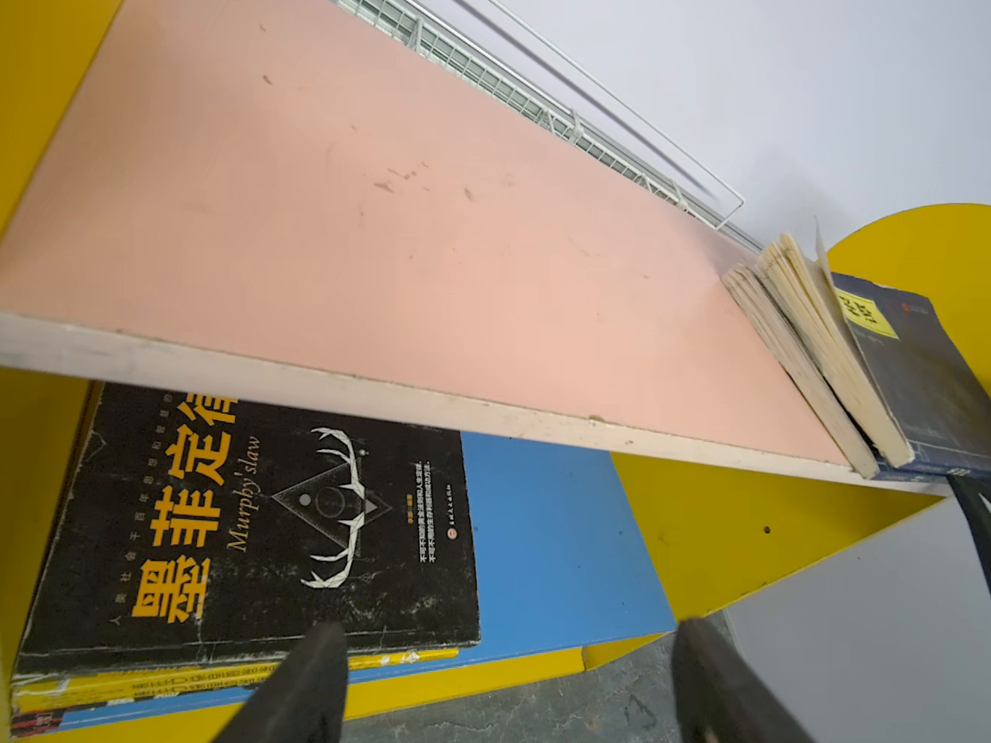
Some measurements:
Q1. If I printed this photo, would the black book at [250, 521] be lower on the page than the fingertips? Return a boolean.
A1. False.

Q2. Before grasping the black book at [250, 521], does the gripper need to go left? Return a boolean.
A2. True

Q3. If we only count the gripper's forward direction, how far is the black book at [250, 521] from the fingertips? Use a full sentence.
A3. The forward distance from the fingertips along the approach axis to the black book at [250, 521] is 0.14 m.

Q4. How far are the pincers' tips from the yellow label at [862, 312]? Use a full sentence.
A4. Measured from the fingertips, the yellow label at [862, 312] is 0.30 m away.

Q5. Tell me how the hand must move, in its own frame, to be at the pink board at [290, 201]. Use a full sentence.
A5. The TCP reaches the pink board at [290, 201] after a tool-frame translation of 0.05 m to the left, 0.07 m up and 0.07 m forward.

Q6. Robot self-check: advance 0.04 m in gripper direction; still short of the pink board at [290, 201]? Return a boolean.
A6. True

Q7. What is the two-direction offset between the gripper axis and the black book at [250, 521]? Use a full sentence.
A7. The in-plane displacement from the gripper axis to the black book at [250, 521] amounts to 0.13 m to the left and 0.10 m down.

